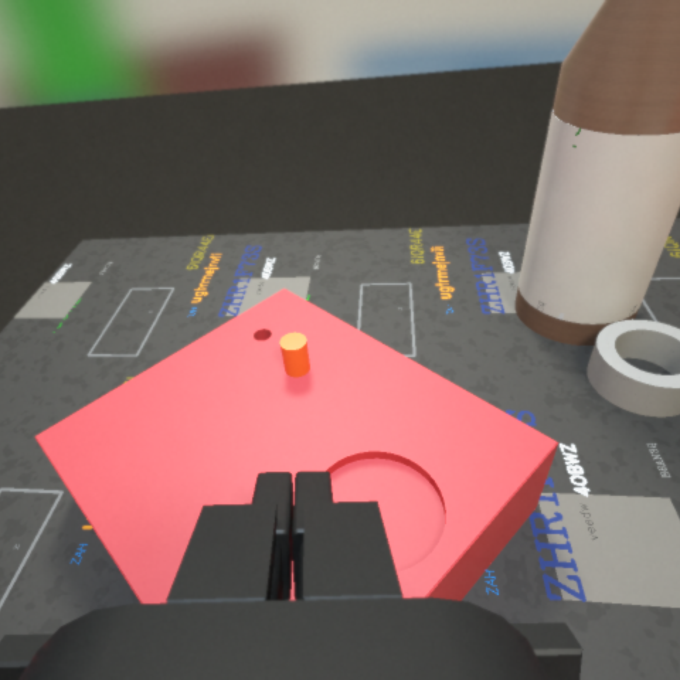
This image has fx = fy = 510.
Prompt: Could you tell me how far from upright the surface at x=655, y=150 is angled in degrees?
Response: 0

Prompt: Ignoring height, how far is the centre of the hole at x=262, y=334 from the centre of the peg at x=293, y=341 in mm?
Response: 30

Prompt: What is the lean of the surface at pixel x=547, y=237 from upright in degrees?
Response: 0

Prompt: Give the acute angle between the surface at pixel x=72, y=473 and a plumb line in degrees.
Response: 90

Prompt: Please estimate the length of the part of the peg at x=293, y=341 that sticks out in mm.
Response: 16

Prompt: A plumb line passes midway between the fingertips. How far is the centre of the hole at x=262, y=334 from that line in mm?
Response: 114

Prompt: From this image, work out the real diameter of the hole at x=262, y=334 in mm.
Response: 9

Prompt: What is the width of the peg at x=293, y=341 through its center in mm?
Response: 11

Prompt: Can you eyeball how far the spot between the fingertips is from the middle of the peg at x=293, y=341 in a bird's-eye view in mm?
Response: 87

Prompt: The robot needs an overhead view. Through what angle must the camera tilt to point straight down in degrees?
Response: 49

